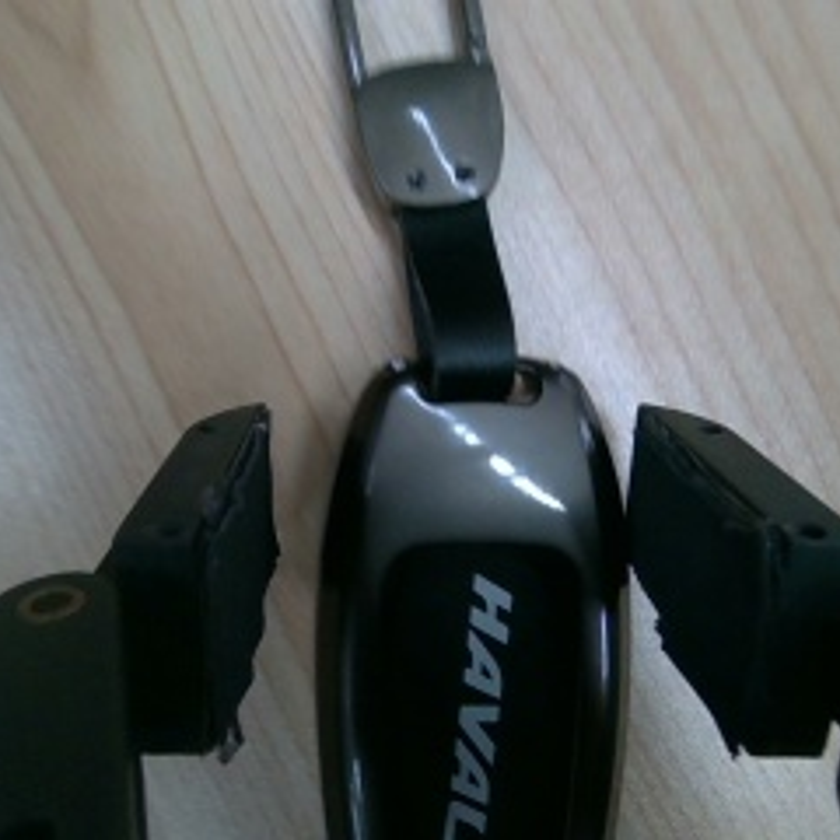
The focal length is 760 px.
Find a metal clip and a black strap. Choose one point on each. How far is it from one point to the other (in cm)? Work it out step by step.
Metal clip: pixel (428, 131), depth ≈ 10.5 cm
Black strap: pixel (456, 299), depth ≈ 10.0 cm
Difference in the image plane ≈ 2.4 cm
Depth difference = 10.5 - 10.0 = 0.5 cm
Distance = sqrt(difference in the image plane^2 + depth difference^2) = sqrt(2.4^2 + 0.5^2) = 2.5 cm
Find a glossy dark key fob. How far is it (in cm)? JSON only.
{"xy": [470, 596], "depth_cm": 10.1}
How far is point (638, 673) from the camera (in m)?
0.12
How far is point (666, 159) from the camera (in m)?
0.12
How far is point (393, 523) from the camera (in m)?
0.10
